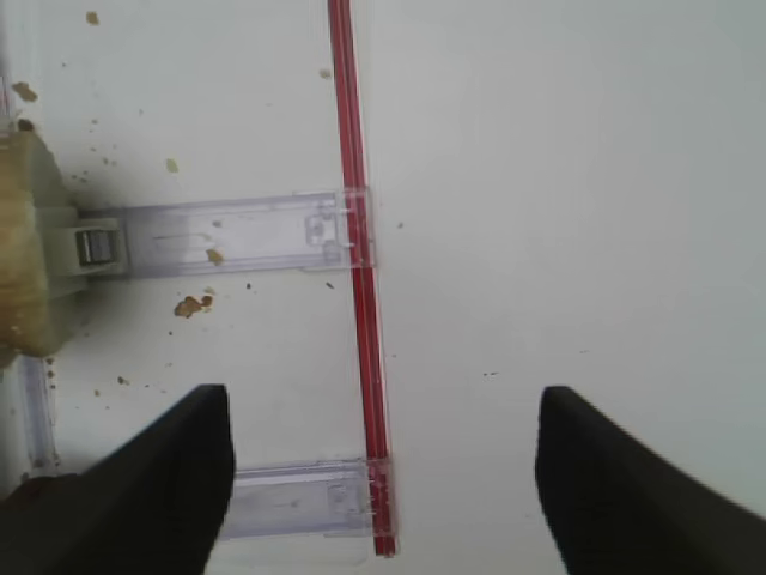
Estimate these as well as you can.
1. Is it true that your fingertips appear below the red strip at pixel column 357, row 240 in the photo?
Yes.
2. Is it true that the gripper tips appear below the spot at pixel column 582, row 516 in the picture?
No.
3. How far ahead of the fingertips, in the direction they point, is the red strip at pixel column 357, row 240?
17 cm.
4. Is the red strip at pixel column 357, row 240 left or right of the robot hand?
Left, judging by the image.
